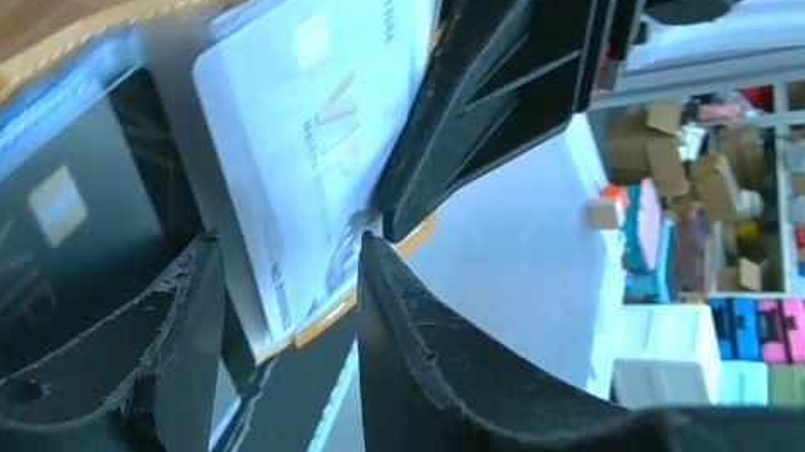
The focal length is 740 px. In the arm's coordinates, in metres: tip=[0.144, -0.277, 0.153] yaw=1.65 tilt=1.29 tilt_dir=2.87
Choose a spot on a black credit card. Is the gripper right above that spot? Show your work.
Black credit card: at (29, 247)
Where the gripper would land: (249, 249)
Gap right in the image ≈ -0.049 m
Gap up in the image ≈ -0.005 m
Image right, in the arm's axes = (cos(yaw), sin(yaw)) = (cos(1.65), sin(1.65)) = (-0.079, 0.997)
Image up, in the arm's axes = (-sin(yaw), cos(yaw)) = (-0.997, -0.079)
Move = gap right × image right + gap up × image up = -0.049 × (-0.079, 0.997) + (-0.005) × (-0.997, -0.079) = (0.009, -0.048) m
New position = tip + move = (0.144, -0.277) + (0.009, -0.048) = (0.153, -0.325) m
Length of the move = √(0.009² + (-0.048)²) = 0.049 m
Lined up (within 0.02 m)? 0.049 ≥ 0.02, so no
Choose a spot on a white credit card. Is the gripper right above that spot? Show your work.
White credit card: at (312, 118)
Where the gripper would land: (249, 249)
Gap right in the image ≈ 0.004 m
Gap up in the image ≈ 0.027 m
Image right, in the arm's axes = (cos(yaw), sin(yaw)) = (cos(1.65), sin(1.65)) = (-0.079, 0.997)
Image up, in the arm's axes = (-sin(yaw), cos(yaw)) = (-0.997, -0.079)
Move = gap right × image right + gap up × image up = 0.004 × (-0.079, 0.997) + 0.027 × (-0.997, -0.079) = (-0.027, 0.002) m
New position = tip + move = (0.144, -0.277) + (-0.027, 0.002) = (0.117, -0.275) m
Length of the move = √((-0.027)² + 0.002²) = 0.027 m
Lined up (within 0.02 m)? 0.027 ≥ 0.02, so no
